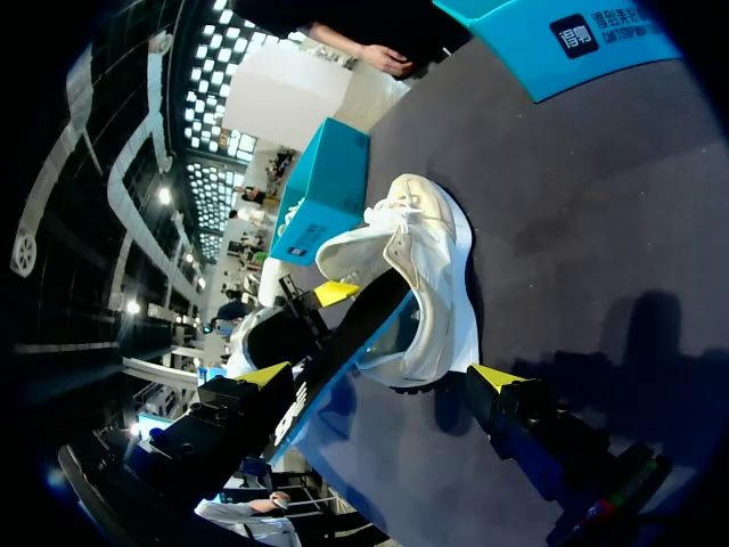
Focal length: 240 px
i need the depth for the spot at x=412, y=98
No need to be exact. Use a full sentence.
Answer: In camera coordinates, the spot at x=412, y=98 has a depth of 45 centimeters.
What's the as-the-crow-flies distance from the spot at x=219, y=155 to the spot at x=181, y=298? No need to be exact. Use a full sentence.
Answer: Going straight from the spot at x=219, y=155 to the spot at x=181, y=298 covers 482 centimeters.
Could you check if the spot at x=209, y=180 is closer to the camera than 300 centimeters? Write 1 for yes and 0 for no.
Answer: 0
